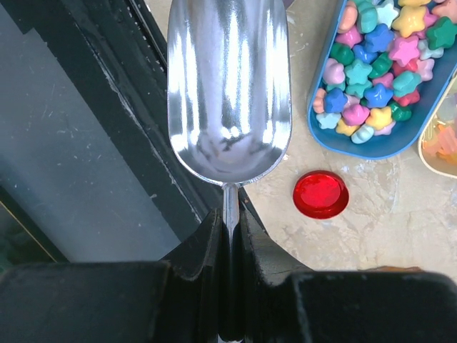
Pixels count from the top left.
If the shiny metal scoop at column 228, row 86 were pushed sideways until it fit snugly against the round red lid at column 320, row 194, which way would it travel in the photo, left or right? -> right
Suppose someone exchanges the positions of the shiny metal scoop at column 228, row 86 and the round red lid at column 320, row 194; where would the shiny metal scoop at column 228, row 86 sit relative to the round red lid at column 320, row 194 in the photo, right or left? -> right
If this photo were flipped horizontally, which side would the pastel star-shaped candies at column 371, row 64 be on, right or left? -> left
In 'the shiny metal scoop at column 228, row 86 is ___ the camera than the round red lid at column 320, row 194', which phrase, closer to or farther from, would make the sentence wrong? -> farther from
